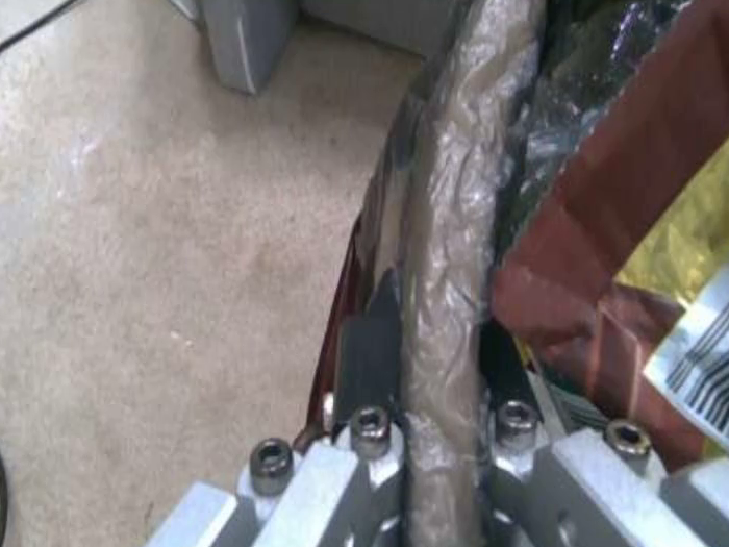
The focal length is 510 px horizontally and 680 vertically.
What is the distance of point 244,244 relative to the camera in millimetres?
506

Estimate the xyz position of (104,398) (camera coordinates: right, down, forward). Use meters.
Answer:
(-0.219, 0.079, 0.427)

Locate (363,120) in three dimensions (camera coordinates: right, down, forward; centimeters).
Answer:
(0.0, -13.3, 59.5)

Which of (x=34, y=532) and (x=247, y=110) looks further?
(x=247, y=110)

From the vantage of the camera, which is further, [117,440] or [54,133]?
[54,133]

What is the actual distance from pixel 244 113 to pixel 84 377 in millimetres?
278

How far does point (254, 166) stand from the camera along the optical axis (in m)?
0.555

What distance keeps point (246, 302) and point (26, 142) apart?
30.2cm

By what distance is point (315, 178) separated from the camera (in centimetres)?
55.1

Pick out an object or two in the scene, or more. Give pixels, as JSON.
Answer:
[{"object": "bin", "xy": [454, 196]}]

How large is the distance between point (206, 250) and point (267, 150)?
0.118m

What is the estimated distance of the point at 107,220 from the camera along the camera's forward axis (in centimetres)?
51.1

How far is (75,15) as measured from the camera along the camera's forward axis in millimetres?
667

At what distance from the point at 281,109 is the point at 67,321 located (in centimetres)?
28.2

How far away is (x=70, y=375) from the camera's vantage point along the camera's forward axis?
43.5 centimetres

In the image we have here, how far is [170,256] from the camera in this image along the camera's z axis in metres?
0.495

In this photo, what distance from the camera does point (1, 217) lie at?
1.671 feet
